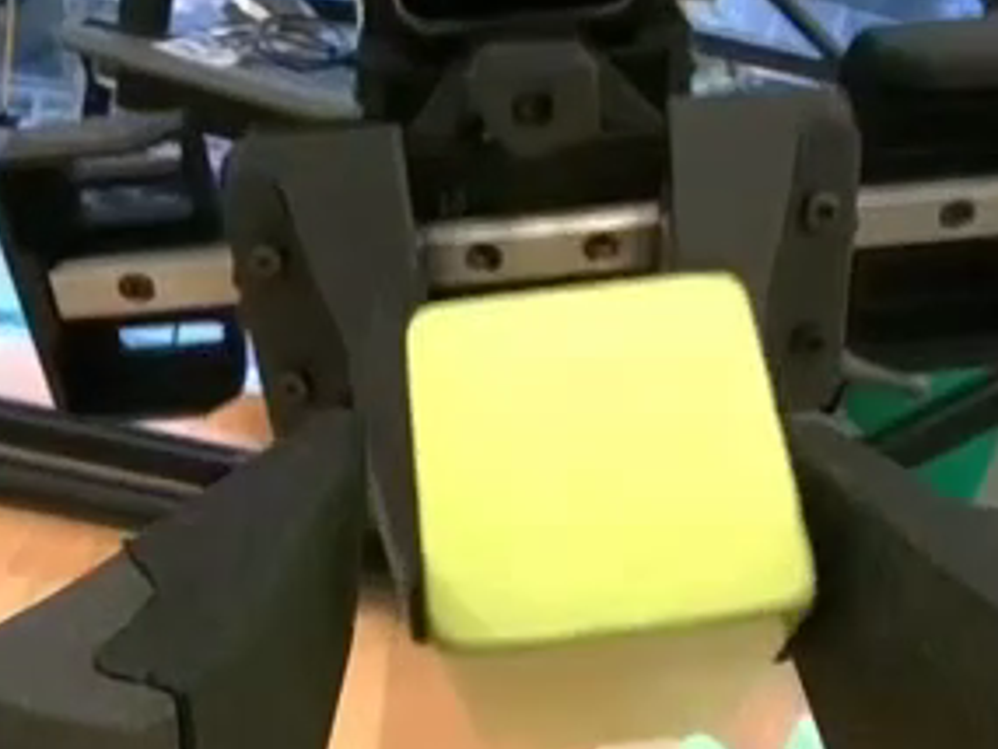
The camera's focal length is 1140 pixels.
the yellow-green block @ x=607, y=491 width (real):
31 millimetres
